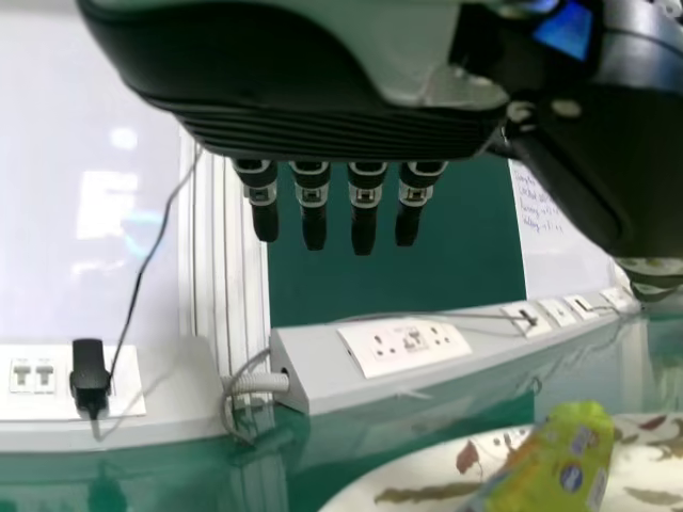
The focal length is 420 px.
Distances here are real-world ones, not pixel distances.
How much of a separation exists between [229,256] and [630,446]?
15.88 inches

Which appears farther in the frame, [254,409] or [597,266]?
[597,266]

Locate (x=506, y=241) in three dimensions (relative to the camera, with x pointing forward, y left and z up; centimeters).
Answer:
(70.8, -27.8, 0.9)

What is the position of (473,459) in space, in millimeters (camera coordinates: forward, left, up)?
(229, -76, -130)

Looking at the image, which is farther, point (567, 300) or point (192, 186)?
point (567, 300)

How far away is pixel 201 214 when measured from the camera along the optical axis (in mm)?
435

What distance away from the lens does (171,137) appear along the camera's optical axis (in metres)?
0.43

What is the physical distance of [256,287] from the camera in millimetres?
453

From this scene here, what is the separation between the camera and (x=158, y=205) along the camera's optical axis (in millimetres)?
411

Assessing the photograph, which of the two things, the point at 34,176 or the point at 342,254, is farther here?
the point at 342,254

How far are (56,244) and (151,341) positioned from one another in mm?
135

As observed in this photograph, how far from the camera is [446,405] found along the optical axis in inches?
15.89

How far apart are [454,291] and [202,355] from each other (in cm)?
38.0

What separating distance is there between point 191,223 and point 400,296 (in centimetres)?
28.5

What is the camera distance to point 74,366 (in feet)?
0.86

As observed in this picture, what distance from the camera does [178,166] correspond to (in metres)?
0.43

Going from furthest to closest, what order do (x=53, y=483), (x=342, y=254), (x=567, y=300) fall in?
(x=567, y=300)
(x=342, y=254)
(x=53, y=483)

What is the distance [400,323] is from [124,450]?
0.35 meters

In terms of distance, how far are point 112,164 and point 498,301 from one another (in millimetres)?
595

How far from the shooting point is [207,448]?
29.9 centimetres

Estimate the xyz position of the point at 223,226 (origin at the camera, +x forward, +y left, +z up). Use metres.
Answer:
(0.446, 0.138, 0.022)

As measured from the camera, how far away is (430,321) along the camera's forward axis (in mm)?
544

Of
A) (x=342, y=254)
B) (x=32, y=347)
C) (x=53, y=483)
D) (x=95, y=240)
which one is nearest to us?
(x=53, y=483)
